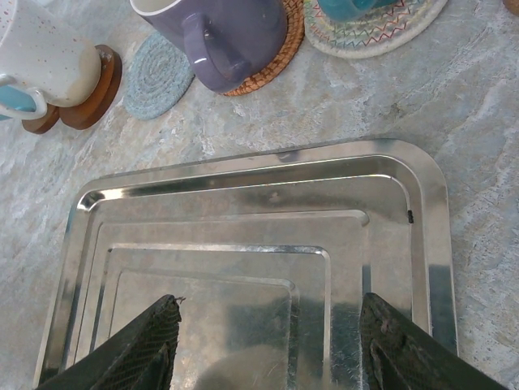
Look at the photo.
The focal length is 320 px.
Lateral offset, tool tip to the metal tray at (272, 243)? Answer in a sentence. Answer: To line the gripper up with the metal tray, it needs to move 0.4 cm to the right.
How far off are the gripper fingertips from the blue-grey coaster at (160, 75)? Answer in a sentence. Answer: Right now, the blue-grey coaster at (160, 75) is 29.4 cm from the gripper tips.
State the lateral offset of the round woven coaster at (274, 68) with respect to the gripper tips. Answer in a sentence. Answer: Laterally, the round woven coaster at (274, 68) lies away from the gripper tips by 0.5 cm to the right.
As viewed from the wrist camera, by how much is the round woven coaster at (274, 68) above or below the gripper's line? Answer in a sentence. Answer: The gripper-frame vertical offset from the gripper line to the round woven coaster at (274, 68) comes out to 5.3 cm up.
